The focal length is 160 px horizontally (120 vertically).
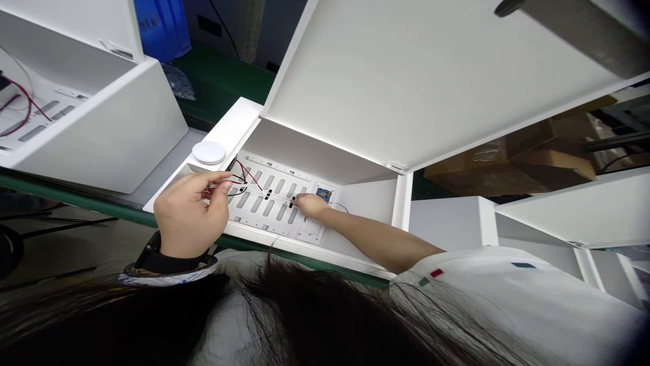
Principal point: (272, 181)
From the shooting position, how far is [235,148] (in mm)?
271

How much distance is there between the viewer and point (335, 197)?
1.861ft

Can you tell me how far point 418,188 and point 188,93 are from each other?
1.049 m

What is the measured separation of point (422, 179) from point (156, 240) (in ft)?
3.180

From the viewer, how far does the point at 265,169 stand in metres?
0.536

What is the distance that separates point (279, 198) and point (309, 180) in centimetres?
13.6

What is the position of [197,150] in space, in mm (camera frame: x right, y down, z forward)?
(-109, -60, 232)

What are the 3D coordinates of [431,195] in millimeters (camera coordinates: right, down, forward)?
(708, 84, 712)

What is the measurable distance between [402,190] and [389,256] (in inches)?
7.78

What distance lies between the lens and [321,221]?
0.378 meters

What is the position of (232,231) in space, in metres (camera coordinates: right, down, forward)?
(-0.054, 0.091, 0.220)

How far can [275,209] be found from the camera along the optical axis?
1.668 feet

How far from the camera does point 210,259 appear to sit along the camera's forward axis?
212 millimetres

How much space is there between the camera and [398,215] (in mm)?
317

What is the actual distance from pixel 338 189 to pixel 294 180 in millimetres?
169

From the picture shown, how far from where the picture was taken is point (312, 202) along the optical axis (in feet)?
1.404

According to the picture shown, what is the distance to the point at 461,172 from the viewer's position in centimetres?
62.7
